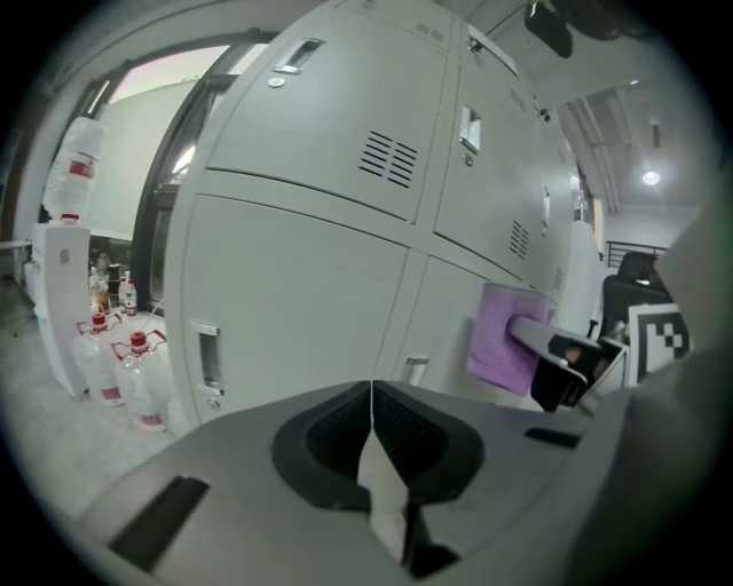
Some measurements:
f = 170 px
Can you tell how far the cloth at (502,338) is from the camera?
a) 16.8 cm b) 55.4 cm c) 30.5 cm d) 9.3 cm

a) 16.8 cm

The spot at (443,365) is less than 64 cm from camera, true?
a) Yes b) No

a) Yes

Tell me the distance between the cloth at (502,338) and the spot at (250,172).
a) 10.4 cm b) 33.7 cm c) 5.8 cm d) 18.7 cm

b) 33.7 cm

